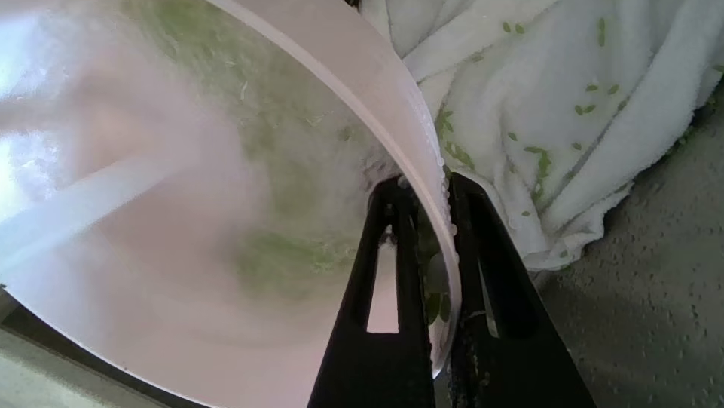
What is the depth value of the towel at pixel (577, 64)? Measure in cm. Around 29.0 cm
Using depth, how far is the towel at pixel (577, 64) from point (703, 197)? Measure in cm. Around 10.6 cm
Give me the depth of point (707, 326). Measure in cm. Around 22.7 cm
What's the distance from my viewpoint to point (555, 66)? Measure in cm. Around 29.4 cm
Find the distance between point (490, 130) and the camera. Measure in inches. Around 12.8 in
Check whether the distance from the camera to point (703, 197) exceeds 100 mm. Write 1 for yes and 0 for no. 1
